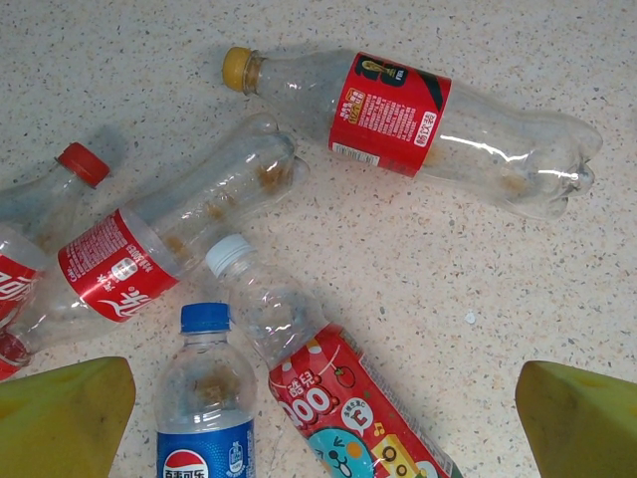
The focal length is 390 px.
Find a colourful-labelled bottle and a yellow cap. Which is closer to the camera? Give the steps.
Colourful-labelled bottle: pixel (356, 427), depth ≈ 20.7 cm
Yellow cap: pixel (235, 60), depth ≈ 27.0 cm
Compare the depths: 20.7 < 27.0
Answer: colourful-labelled bottle
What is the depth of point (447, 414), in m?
0.264
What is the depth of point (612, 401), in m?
0.069
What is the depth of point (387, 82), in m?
0.241
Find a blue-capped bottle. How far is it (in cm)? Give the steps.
Pixel: (206, 390)
Endpoints: (157, 390), (255, 390)
Apparent size = 255 − 157 = 98 px
Real size ≈ 5.7 cm
Distance from the camera = focal length × real size / apparent size = 390 × 5.7 / 98 = 22.7 cm
